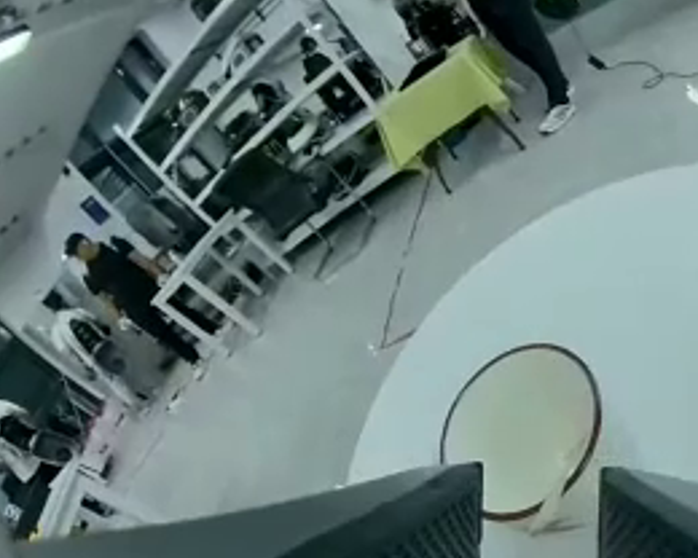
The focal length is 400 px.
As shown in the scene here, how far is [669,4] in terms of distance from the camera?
210.3 centimetres

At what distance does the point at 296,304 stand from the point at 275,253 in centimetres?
87.6

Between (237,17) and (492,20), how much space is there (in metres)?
2.153

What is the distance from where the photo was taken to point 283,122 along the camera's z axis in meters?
3.587

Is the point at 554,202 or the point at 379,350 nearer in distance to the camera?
the point at 554,202

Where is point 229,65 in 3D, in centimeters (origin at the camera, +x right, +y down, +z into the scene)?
(-104.3, -163.5, 328.5)

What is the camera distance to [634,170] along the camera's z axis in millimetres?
1355

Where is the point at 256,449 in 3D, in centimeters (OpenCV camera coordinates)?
(-57.4, 95.3, 243.3)

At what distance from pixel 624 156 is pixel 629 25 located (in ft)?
6.339

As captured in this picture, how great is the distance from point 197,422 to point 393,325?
2.351m

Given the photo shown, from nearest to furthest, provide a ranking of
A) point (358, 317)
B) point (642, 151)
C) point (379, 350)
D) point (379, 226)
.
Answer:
point (642, 151) < point (379, 350) < point (358, 317) < point (379, 226)

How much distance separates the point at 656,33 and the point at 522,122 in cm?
121.6

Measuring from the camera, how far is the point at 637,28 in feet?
7.554

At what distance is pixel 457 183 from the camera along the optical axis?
101.94 inches

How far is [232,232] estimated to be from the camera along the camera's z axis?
449.6 cm

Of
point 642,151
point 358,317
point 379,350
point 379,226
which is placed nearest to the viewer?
point 642,151

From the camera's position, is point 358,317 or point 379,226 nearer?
point 358,317

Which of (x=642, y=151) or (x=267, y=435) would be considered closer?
(x=642, y=151)

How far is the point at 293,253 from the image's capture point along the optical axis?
14.815 feet

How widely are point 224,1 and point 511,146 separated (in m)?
2.309

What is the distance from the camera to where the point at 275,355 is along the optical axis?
10.037 feet

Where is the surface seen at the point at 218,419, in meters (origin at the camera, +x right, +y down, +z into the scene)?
(-1.006, 1.013, 3.194)

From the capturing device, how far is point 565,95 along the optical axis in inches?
85.43
